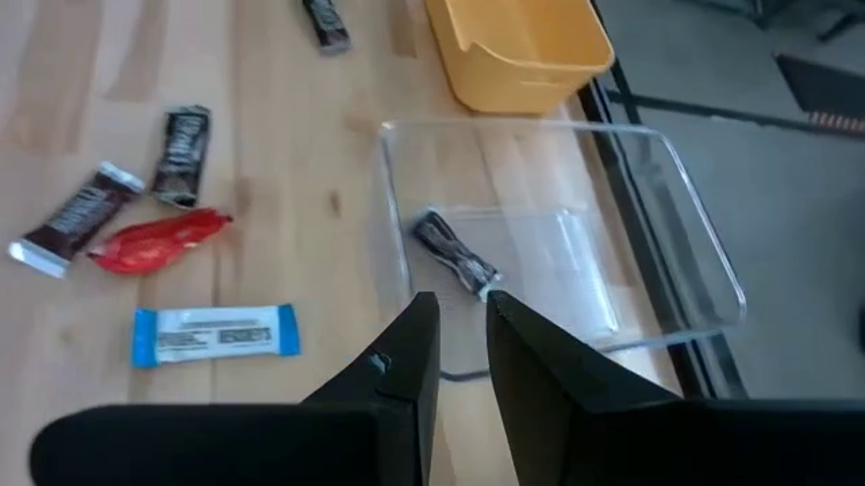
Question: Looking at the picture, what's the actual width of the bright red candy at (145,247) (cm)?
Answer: 2.8 centimetres.

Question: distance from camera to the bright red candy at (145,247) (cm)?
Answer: 27.1 centimetres.

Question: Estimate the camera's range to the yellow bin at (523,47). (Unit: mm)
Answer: 484 millimetres.

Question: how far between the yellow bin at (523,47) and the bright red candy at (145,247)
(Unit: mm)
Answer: 413 millimetres.

